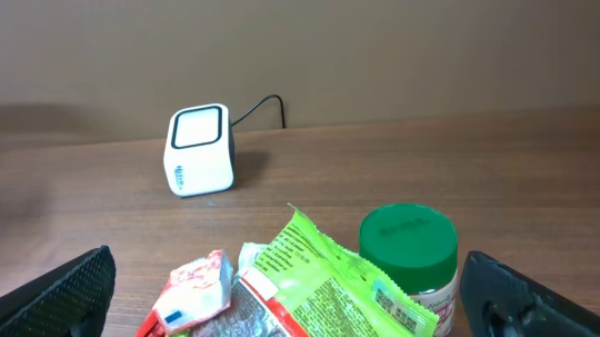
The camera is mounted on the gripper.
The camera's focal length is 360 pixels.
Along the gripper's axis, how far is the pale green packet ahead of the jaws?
9.4 centimetres

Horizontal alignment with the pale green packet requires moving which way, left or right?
right

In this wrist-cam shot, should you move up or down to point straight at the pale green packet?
down

